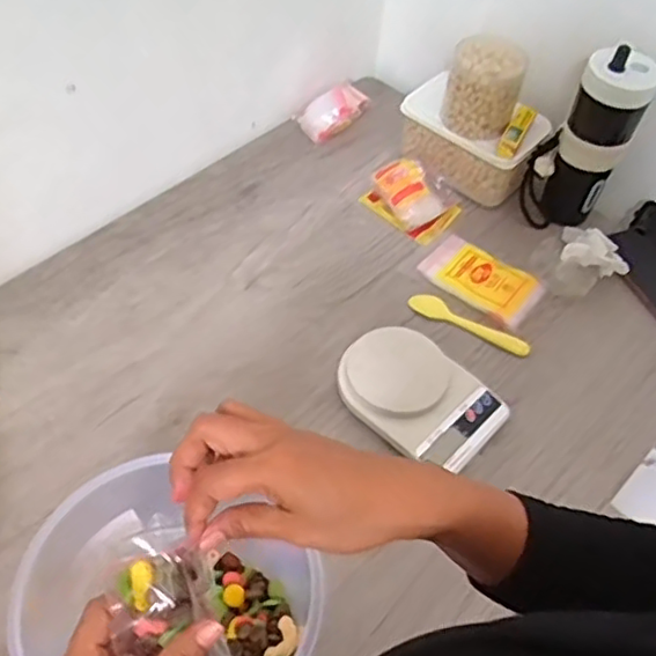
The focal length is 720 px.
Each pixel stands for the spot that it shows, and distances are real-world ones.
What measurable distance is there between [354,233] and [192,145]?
27.0 centimetres

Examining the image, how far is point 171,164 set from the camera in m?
1.026

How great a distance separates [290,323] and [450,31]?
1.863ft

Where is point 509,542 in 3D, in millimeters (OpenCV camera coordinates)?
(101, 120, 402)

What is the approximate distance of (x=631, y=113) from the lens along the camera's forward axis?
0.894 meters

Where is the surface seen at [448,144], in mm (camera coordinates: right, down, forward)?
(166, -254, 999)

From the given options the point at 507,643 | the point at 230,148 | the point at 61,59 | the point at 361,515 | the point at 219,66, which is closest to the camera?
the point at 507,643

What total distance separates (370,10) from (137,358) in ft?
2.089

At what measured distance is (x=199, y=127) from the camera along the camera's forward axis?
1023 mm

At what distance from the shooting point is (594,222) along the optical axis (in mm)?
1072

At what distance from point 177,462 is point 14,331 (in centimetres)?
51.7

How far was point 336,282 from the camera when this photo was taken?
0.931 m

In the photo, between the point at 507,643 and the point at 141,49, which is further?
the point at 141,49

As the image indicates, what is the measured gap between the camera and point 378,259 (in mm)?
960

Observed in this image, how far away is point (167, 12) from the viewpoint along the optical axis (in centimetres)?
88.0

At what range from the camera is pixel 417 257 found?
37.80 inches

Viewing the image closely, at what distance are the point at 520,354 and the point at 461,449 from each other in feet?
0.558

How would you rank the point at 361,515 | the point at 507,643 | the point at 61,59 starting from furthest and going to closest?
the point at 61,59 → the point at 361,515 → the point at 507,643

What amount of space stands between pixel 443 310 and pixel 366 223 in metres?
0.173

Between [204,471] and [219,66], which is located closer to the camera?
[204,471]

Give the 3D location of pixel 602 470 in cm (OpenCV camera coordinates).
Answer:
(31.8, 16.5, 83.5)

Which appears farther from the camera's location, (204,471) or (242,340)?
(242,340)

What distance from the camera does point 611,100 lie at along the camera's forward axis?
889 mm
